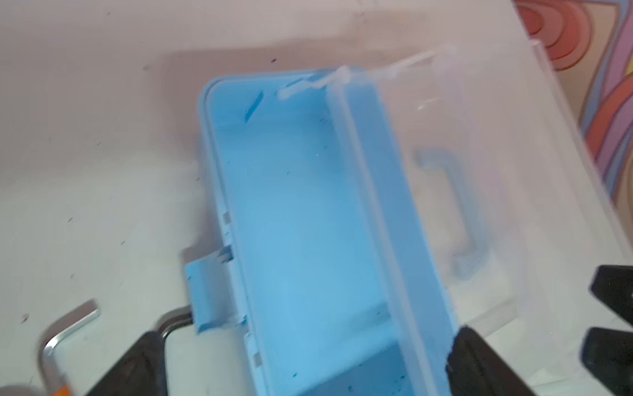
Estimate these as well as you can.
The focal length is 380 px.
* **the surface at (335, 371) depth estimate:** 0.333 meters
* **depth at the surface at (485, 196):** 0.452 meters
* **range delta the surface at (111, 306) minus the surface at (511, 392):** 0.194 meters
* **greater camera distance (the surface at (490, 1), the surface at (231, 131)):** the surface at (490, 1)
